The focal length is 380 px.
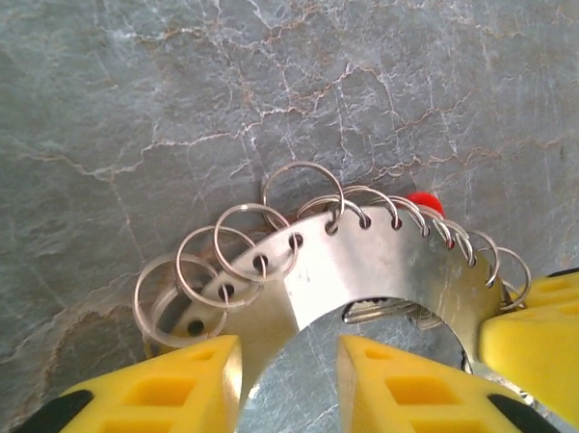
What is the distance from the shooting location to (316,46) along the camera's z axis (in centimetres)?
11.6

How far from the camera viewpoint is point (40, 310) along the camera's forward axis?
0.080 metres

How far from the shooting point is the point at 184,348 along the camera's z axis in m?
0.083

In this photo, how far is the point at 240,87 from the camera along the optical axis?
0.337 ft

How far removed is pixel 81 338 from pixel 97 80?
5.8cm

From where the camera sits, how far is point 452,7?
153mm

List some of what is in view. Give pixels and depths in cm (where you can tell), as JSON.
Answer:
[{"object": "keyring", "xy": [384, 261]}, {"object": "table", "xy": [172, 79], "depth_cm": 9.3}]

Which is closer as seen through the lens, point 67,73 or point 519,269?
point 67,73

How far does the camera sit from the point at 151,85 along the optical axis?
0.295 feet

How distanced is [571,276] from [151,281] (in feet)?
0.502

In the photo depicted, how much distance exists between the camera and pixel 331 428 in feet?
0.421

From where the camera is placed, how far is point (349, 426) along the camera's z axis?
0.085 m

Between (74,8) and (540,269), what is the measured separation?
0.236 meters

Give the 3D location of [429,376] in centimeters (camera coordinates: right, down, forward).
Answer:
(2.6, 3.0, 7.2)

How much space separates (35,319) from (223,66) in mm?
75

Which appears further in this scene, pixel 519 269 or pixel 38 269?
pixel 519 269

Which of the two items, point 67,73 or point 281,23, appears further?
point 281,23

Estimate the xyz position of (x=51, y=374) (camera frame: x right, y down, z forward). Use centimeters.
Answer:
(-5.2, 3.5, 8.1)
